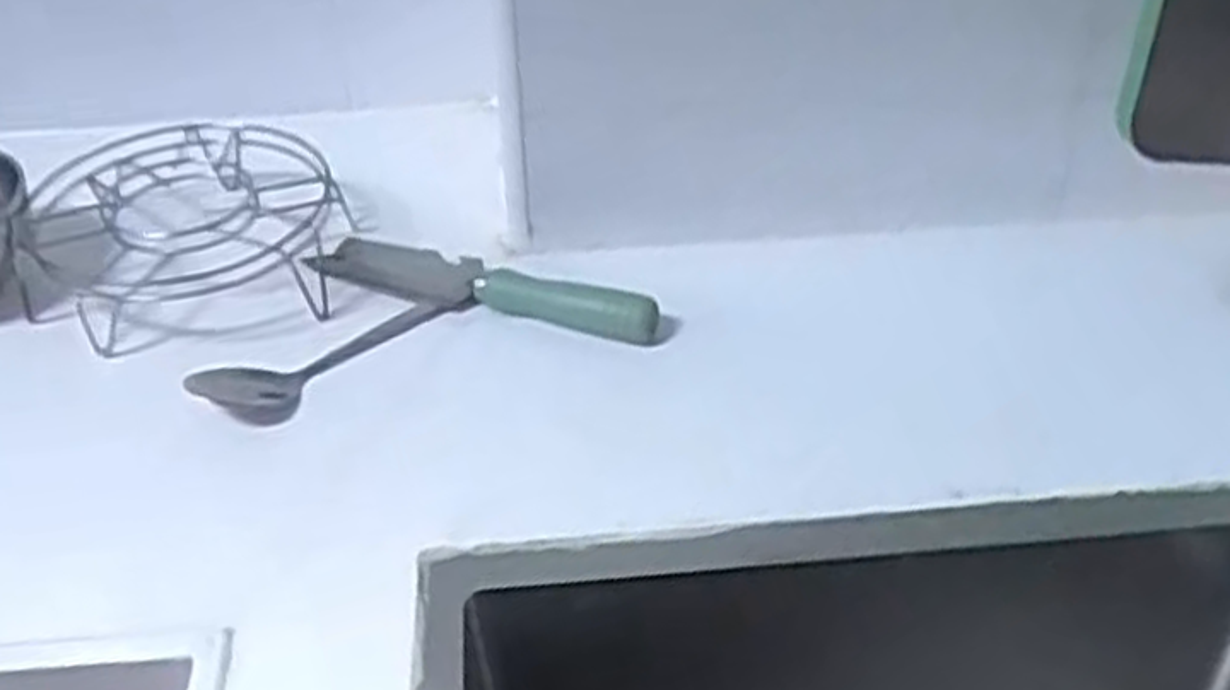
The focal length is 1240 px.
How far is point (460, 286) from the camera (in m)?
0.66
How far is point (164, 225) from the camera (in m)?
0.67
